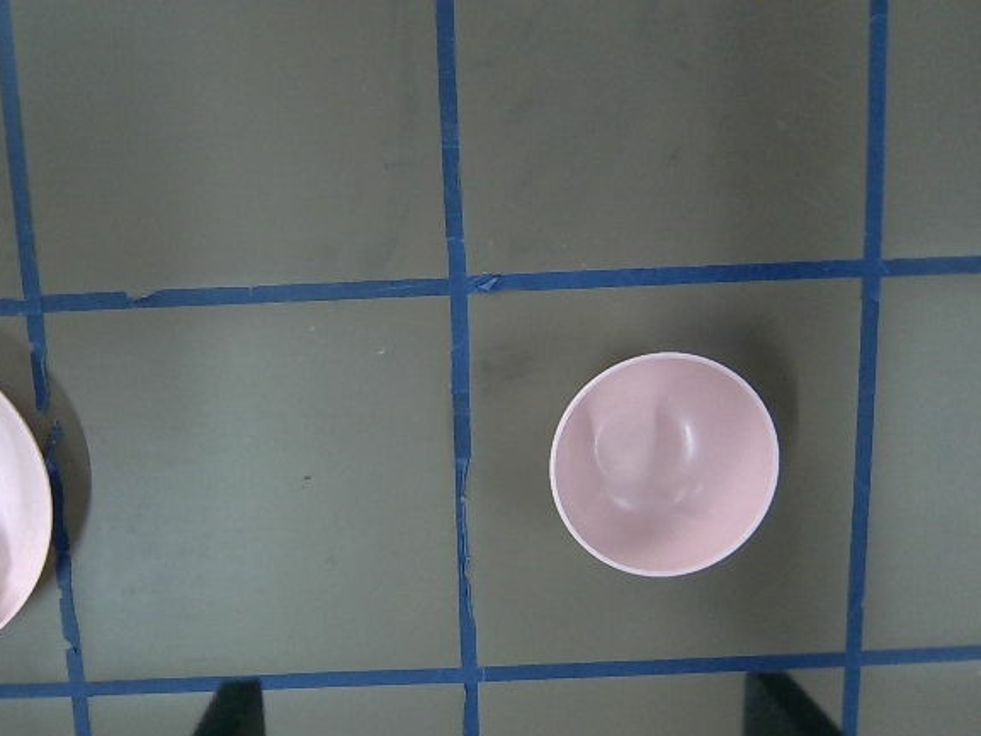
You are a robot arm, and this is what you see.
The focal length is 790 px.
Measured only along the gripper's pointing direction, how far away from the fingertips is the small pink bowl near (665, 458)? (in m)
It's 0.297 meters.
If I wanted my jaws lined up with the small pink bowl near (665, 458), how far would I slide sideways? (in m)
That's 0.115 meters right.
